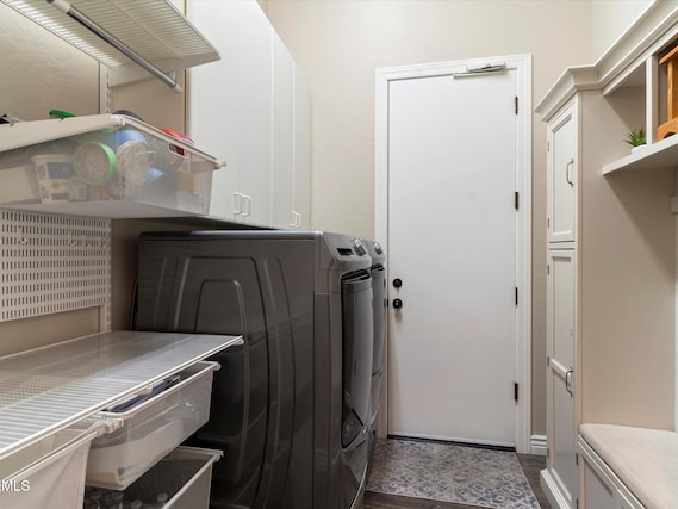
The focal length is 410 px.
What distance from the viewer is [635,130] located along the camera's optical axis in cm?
171

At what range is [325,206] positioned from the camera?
2952 millimetres

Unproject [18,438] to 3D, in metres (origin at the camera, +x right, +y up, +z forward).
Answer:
(-0.44, -0.25, 0.55)

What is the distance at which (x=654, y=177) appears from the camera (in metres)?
1.68

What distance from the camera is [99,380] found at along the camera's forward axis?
2.69 feet

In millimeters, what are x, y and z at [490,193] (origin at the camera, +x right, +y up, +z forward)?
(978, 394, 2705)

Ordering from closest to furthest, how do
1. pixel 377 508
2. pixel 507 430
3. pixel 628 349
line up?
1. pixel 628 349
2. pixel 377 508
3. pixel 507 430

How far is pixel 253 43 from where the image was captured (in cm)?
190

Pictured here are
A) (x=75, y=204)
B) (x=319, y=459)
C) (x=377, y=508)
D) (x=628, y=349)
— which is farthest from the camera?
(x=377, y=508)

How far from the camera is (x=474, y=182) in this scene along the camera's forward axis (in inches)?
107

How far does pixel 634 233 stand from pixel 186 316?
177 cm

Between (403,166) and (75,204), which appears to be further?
(403,166)

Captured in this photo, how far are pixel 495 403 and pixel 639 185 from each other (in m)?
1.60

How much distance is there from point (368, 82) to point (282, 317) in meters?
2.15

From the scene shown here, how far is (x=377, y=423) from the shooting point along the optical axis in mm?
2625

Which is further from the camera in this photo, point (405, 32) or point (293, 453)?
point (405, 32)

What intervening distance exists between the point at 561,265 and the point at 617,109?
2.31 ft

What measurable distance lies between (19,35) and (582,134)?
197cm

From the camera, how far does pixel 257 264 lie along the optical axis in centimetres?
136

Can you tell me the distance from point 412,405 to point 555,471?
36.4 inches

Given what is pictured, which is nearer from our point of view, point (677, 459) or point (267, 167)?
point (677, 459)

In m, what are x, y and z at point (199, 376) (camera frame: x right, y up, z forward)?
(-0.35, -0.31, 1.03)

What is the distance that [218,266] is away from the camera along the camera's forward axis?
1.39 m
